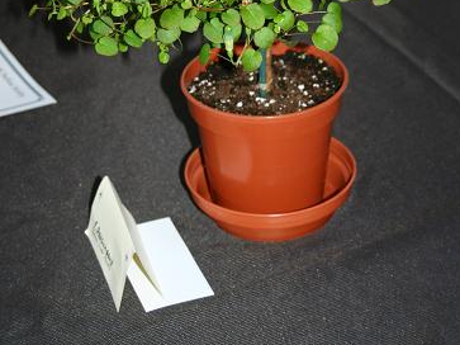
Checking: how far is the pot rim near x=269, y=117 from my camera right now?
[A] 2.28 metres [B] 10.64 metres [C] 1.06 metres [D] 4.93 metres
C
In this picture, how far from the camera is the folded paper card near x=142, y=254?
[A] 2.24 metres [B] 1.05 metres
B
The folded paper card near x=142, y=254 less wide than 0.09 metres?
[A] Yes [B] No
A
